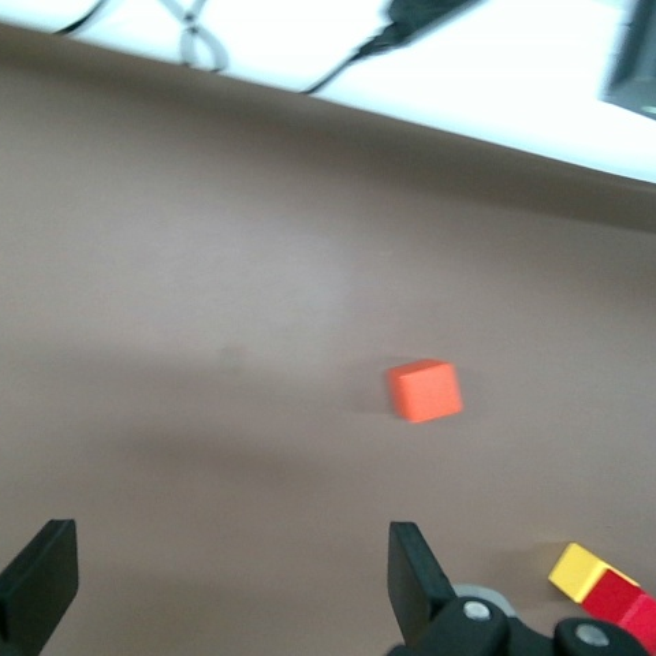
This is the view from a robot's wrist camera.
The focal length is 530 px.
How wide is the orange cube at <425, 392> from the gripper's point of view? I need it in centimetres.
approx. 6.6 cm

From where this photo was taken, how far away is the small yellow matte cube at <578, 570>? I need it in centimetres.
approx. 55.6 cm

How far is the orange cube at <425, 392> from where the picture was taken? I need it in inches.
approx. 20.3 in

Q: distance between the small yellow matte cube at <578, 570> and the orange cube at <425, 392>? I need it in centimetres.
approx. 26.5 cm

